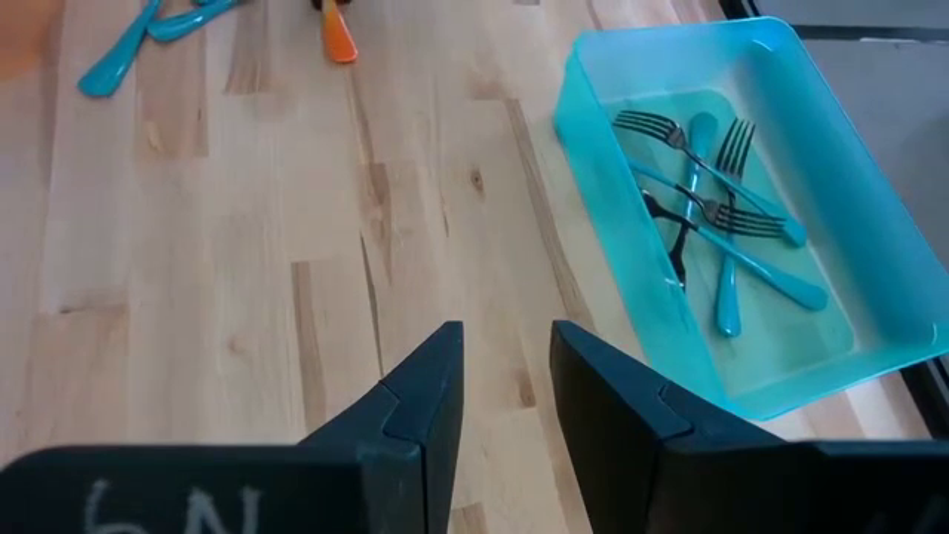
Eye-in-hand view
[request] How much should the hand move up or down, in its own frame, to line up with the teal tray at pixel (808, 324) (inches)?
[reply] down 4.1
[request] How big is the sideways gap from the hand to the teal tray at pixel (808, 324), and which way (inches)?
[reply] right 9.1
